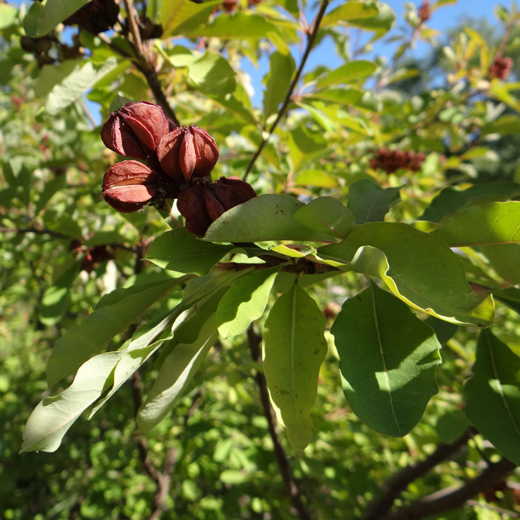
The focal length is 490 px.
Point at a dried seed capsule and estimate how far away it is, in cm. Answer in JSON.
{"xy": [135, 129], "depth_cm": 13.7}
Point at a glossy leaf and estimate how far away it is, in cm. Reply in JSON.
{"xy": [413, 270], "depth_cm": 11.9}
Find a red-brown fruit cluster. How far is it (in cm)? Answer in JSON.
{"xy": [166, 167], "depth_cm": 13.3}
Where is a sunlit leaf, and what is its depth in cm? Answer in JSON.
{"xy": [386, 360], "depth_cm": 12.6}
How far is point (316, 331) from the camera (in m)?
0.14
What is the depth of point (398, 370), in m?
0.12
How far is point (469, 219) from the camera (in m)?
0.13
